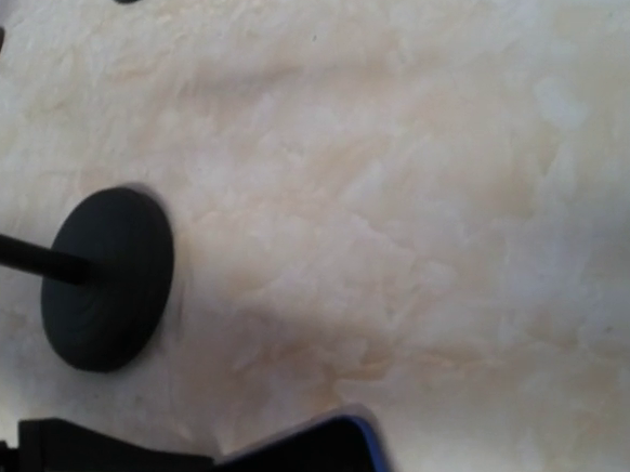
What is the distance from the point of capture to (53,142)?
41.3 cm

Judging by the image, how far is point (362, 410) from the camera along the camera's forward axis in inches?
8.43

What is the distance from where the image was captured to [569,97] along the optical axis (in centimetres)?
20.2

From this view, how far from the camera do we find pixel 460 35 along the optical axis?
236 mm

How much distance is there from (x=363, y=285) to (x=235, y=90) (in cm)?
14.5

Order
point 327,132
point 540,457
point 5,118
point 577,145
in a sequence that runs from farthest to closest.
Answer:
point 5,118 → point 327,132 → point 577,145 → point 540,457

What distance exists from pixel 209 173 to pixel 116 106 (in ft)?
0.413

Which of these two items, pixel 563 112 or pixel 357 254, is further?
pixel 357 254

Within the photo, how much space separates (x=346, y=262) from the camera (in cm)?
23.7

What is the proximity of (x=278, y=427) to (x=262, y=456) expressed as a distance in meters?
0.015

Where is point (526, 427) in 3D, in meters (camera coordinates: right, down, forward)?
(0.073, 0.066, 0.179)

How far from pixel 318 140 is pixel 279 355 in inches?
4.06

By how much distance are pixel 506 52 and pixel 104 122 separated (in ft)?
0.917

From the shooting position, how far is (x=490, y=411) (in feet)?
0.614

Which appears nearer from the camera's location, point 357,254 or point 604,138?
point 604,138

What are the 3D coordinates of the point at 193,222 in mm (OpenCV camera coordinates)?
(-66, -7, 296)

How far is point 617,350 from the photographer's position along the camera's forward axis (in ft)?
0.556

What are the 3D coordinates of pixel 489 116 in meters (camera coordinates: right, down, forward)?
(0.072, -0.049, 0.219)

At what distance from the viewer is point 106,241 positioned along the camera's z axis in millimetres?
305

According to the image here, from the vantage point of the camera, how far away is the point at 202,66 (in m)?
0.330

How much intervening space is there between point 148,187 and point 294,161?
108 millimetres

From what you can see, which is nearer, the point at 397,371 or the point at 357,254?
the point at 397,371

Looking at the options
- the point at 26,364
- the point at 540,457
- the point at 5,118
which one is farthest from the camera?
the point at 5,118
